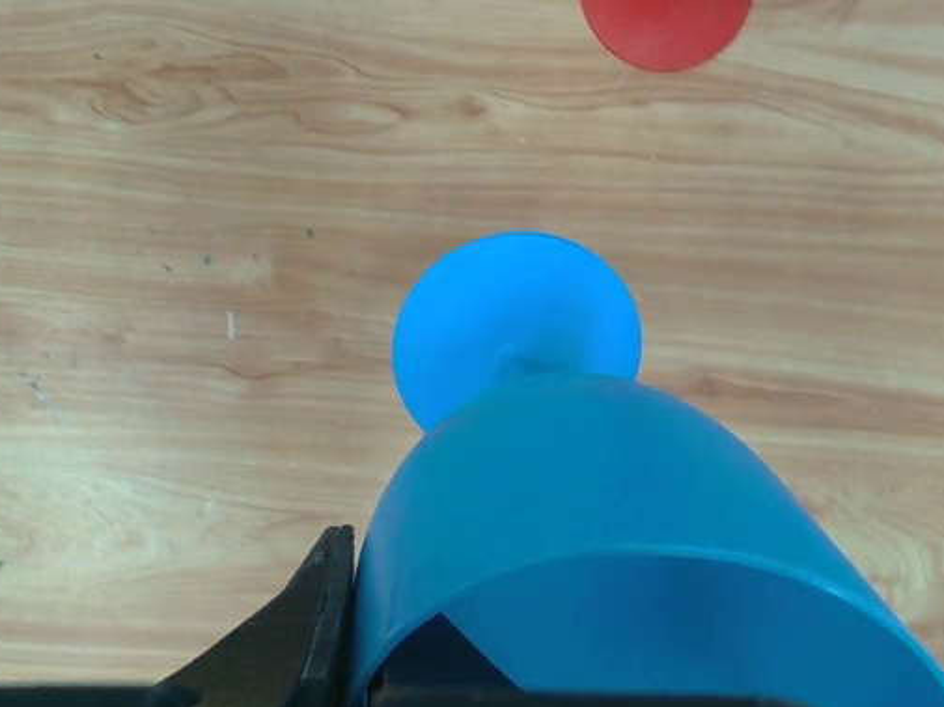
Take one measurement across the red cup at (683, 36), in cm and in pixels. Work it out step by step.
Real size ≈ 5.9 cm
Edge pixels: (597, 36), (735, 36)
Size in the image = 735 - 597 = 138 px
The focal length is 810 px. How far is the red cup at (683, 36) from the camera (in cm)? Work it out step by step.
Depth = focal length * real size / size in the image = 810 * 5.9 / 138 = 34.6 cm
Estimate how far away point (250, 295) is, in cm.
34.7
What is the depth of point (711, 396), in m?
0.360
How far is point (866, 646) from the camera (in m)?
0.110
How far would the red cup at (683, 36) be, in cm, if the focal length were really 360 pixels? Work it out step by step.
Depth = focal length * real size / size in the image = 360 * 5.9 / 138 = 15.4 cm
